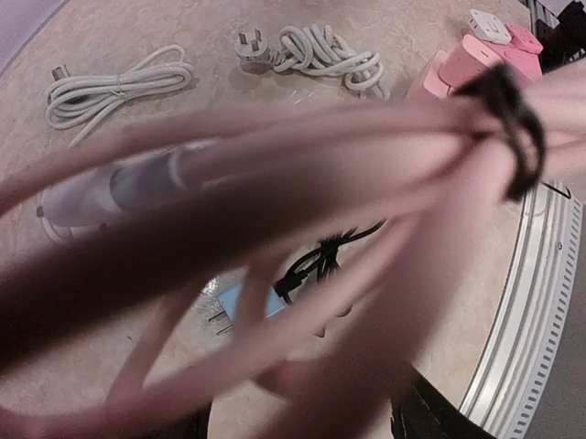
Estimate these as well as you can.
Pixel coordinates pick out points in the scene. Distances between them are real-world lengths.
need distance the spot at (48, 69) to the spot at (196, 350)
Approx. 38.5 cm.
Depth of the spot at (196, 350) from the viewer?
Approx. 25.7 cm.
In terms of distance to the camera, which is greater: the spot at (449, 77) or the spot at (528, 316)?
The spot at (528, 316).
what depth is the spot at (48, 69) at
Approx. 30.0 cm.
I need to know which of the spot at (149, 73) and the spot at (341, 22) is farther from the camera.
The spot at (341, 22).
